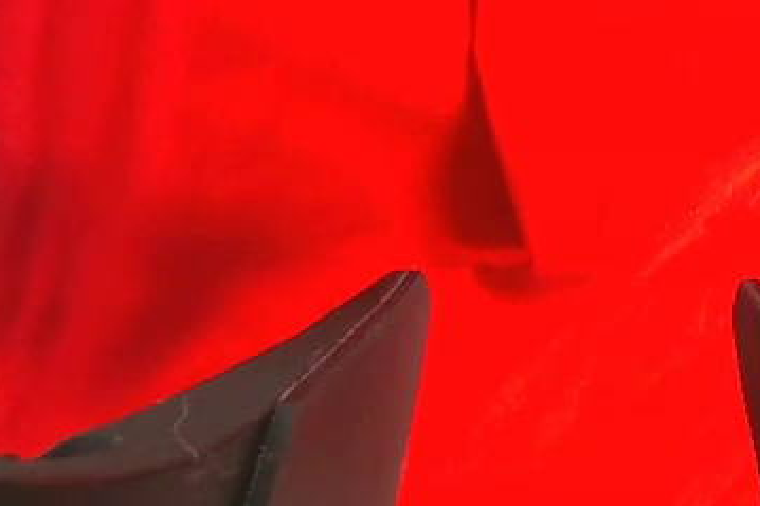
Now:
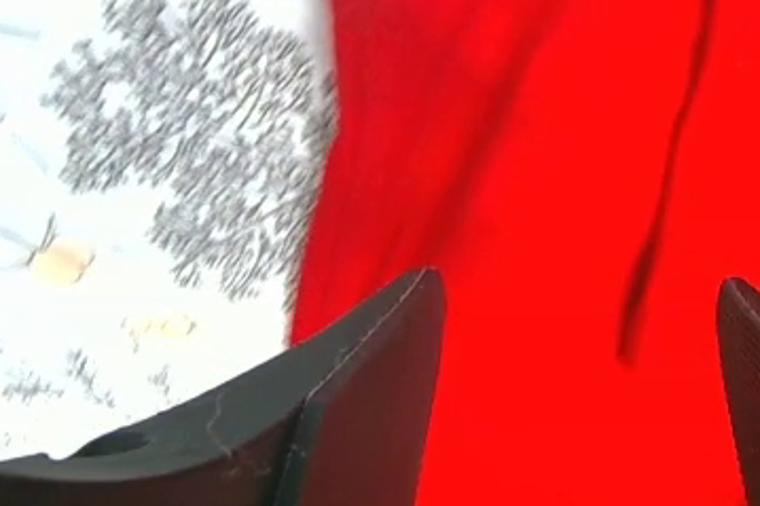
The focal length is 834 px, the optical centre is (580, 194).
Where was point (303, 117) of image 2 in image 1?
out of view
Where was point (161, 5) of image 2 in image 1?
out of view
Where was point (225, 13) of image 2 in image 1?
out of view
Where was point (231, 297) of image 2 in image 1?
out of view
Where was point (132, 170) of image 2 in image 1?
out of view
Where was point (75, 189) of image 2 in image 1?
out of view
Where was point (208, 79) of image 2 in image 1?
out of view
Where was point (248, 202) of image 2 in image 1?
out of view
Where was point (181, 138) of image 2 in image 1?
out of view
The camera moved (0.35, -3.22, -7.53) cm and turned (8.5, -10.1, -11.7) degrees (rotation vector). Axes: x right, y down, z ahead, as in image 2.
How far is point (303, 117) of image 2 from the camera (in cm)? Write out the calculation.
In image 1: out of view, so can't triangulate
Estimated depth ≈ 19.0 cm
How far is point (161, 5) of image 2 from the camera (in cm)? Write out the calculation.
In image 1: out of view, so can't triangulate
Estimated depth ≈ 17.3 cm
